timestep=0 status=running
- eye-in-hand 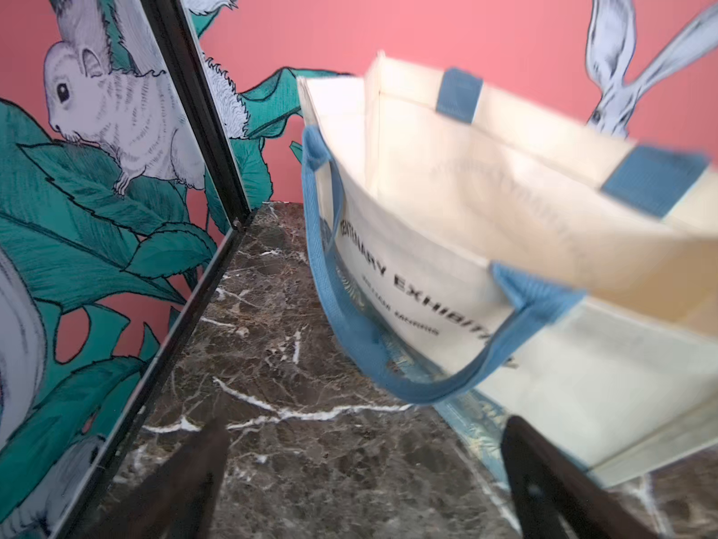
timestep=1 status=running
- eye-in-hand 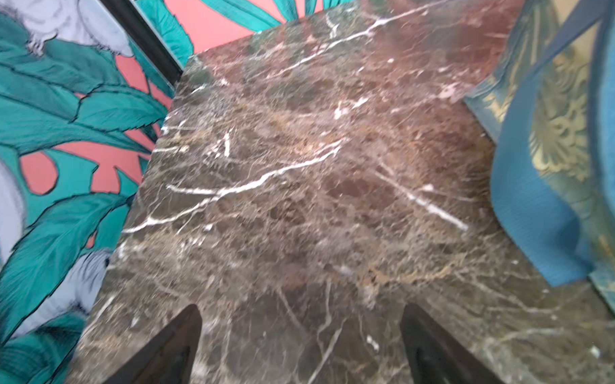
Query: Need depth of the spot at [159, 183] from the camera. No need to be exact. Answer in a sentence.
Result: From where the picture was taken, the spot at [159, 183] is about 12 inches away.
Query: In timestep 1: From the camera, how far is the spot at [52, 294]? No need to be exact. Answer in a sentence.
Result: The camera sees the spot at [52, 294] at a depth of 10 inches.
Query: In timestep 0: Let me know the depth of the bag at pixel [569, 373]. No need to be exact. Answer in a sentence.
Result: The bag at pixel [569, 373] is at a depth of 7 inches.
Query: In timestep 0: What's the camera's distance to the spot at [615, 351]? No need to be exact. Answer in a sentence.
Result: The camera is separated from the spot at [615, 351] by 6 inches.
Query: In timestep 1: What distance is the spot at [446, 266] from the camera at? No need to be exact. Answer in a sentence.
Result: The spot at [446, 266] lies at roughly 7 inches from the camera.
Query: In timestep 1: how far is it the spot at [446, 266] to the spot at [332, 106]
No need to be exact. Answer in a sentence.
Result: The actual distance between the spot at [446, 266] and the spot at [332, 106] is close to 8 inches.
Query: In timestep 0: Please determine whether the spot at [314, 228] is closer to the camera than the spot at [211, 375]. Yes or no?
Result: yes
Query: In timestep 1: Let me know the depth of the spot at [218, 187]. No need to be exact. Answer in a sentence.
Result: Looking through the camera, the spot at [218, 187] is about 11 inches away.
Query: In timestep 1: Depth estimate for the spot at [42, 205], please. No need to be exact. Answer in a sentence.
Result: Along the camera's viewing axis, the spot at [42, 205] is 10 inches out.
